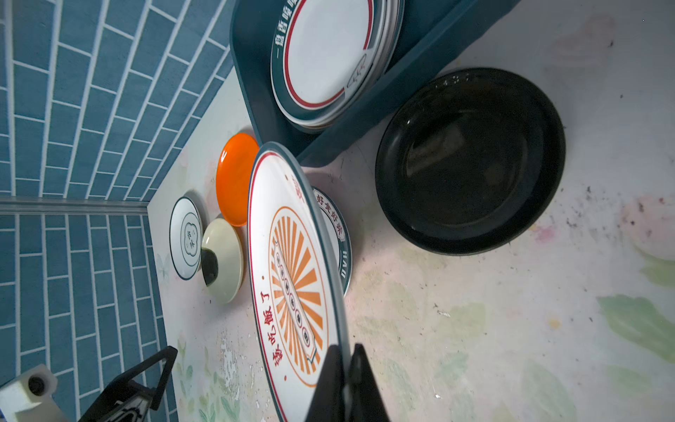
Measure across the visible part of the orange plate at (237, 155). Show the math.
True size ~ 15.1 cm
Edge pixels: (227, 221), (242, 133)
Size in the image = sqrt((242 - 227)**2 + (221 - 133)**2) = 89 px
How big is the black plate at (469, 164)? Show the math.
True size ~ 14.5 cm
Edge pixels: (408, 99), (532, 223)
Size in the image = sqrt((532 - 408)**2 + (223 - 99)**2) = 175 px
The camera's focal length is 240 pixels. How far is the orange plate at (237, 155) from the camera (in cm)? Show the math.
Distance from the camera = focal length * true size / size in the image = 240 * 15.1 / 89 = 40.7 cm
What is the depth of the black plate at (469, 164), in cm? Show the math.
Distance from the camera = focal length * true size / size in the image = 240 * 14.5 / 175 = 19.9 cm
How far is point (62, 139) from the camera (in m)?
0.500
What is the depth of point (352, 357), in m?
0.084
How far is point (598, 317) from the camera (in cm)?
17.2
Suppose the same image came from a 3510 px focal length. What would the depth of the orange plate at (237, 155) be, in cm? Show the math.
Distance from the camera = focal length * true size / size in the image = 3510 * 15.1 / 89 = 595.5 cm
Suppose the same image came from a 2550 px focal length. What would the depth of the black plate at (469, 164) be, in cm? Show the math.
Distance from the camera = focal length * true size / size in the image = 2550 * 14.5 / 175 = 211.3 cm
